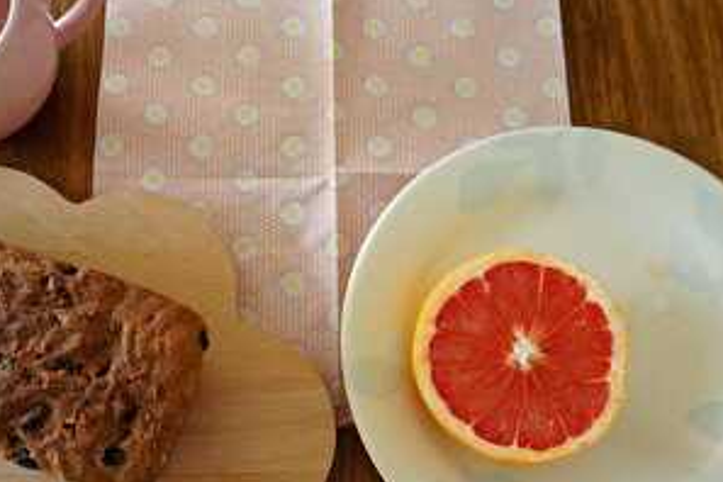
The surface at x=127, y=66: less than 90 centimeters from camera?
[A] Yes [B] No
A
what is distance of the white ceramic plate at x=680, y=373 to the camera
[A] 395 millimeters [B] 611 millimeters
B
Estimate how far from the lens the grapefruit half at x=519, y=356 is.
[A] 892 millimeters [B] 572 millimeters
B
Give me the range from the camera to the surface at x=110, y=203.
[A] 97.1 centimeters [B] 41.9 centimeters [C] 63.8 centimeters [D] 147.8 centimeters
C
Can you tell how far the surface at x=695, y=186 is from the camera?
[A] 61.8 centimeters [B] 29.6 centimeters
A
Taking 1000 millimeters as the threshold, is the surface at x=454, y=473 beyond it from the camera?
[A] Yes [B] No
B
